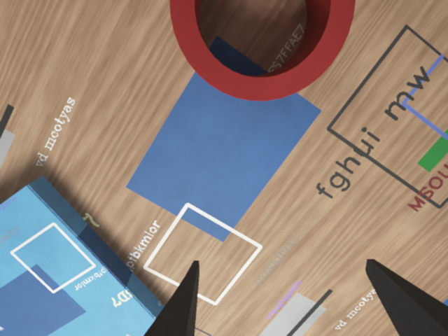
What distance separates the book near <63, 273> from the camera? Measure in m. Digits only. 0.251
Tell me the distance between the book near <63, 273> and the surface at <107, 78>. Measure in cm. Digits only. 16.4
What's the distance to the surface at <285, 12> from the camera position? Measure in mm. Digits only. 212
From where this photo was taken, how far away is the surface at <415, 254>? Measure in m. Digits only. 0.277
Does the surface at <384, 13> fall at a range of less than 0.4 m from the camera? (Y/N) Y
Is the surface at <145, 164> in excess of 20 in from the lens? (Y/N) N
